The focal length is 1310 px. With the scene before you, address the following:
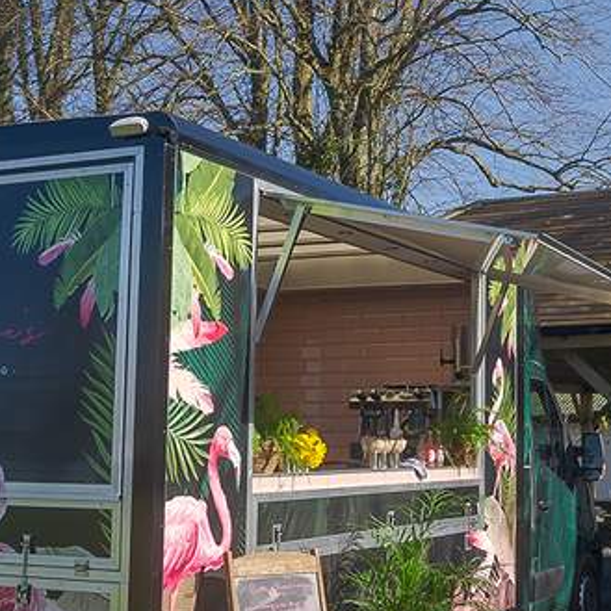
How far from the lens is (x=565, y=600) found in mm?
9985

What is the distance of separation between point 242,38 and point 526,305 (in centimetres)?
994

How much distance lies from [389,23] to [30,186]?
14.1 metres

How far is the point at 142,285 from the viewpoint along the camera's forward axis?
5126 mm

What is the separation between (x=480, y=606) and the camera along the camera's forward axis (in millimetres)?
7820

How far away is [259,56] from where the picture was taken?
59.9ft

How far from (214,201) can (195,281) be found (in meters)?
0.40

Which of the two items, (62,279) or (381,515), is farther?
(381,515)

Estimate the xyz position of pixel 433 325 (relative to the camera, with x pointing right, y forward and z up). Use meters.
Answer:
(0.97, 9.91, -0.16)

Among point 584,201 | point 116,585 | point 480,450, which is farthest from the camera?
point 584,201

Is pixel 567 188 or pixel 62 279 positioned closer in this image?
pixel 62 279

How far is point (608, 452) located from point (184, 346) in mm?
28831

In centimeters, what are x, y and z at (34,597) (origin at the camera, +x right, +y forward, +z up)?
(-105, 511, -113)

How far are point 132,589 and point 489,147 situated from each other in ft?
50.7

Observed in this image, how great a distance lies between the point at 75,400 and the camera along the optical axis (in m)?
5.17

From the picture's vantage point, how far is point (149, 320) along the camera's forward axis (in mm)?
5102

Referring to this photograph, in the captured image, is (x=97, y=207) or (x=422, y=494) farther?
(x=422, y=494)

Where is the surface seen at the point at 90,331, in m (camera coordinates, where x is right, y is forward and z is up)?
(-0.84, 5.19, -0.10)

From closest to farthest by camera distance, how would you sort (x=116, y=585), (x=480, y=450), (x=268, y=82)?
(x=116, y=585)
(x=480, y=450)
(x=268, y=82)

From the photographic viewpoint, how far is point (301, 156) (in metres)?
18.3

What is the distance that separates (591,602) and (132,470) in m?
6.90

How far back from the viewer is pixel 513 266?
859 cm

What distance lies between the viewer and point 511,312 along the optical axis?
8805mm
